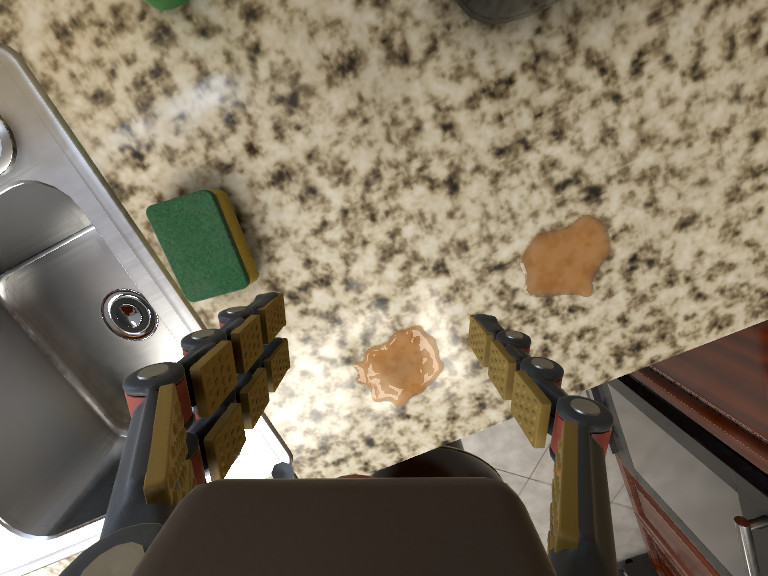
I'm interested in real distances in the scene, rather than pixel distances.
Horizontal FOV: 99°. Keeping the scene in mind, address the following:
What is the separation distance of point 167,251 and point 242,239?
6.5cm

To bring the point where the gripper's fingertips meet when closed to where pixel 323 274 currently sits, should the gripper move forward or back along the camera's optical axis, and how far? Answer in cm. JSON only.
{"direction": "forward", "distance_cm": 17.4}

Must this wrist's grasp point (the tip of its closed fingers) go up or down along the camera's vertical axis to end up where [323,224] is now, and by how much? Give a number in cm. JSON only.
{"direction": "up", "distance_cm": 9.1}

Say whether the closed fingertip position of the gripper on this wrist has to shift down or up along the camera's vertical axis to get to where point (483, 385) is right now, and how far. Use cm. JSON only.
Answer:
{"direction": "down", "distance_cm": 8.7}

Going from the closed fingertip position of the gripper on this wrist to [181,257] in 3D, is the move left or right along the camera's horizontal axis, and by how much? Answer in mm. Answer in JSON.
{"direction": "left", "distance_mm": 185}

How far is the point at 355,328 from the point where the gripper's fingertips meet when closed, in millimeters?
194

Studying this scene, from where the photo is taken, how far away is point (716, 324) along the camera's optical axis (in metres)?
0.36

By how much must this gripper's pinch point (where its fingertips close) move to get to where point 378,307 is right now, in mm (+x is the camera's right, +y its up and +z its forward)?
(-3, 6, 184)

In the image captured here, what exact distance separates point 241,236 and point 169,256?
6.5 centimetres

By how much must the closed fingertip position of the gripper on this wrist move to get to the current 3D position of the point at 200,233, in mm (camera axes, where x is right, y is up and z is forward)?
(-164, 76, 129)

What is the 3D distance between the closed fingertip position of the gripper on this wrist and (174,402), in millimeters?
97

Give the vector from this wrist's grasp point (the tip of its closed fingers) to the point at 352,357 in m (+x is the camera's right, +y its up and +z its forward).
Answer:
(-0.032, -0.052, 0.201)

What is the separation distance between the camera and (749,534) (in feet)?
2.10

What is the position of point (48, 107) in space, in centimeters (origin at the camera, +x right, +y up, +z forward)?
(-30.1, 16.2, 29.1)

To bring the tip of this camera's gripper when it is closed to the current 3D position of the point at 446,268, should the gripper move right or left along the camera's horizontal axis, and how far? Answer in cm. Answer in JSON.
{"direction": "right", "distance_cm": 6.9}

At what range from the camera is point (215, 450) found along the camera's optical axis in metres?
0.11

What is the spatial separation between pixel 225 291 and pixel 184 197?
0.09 metres

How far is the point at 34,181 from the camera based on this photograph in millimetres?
311

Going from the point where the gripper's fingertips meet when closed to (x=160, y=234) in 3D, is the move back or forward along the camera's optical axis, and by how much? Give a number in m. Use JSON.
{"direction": "forward", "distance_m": 0.129}

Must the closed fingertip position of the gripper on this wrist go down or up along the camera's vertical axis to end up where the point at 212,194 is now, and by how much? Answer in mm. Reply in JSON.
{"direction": "up", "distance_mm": 110}
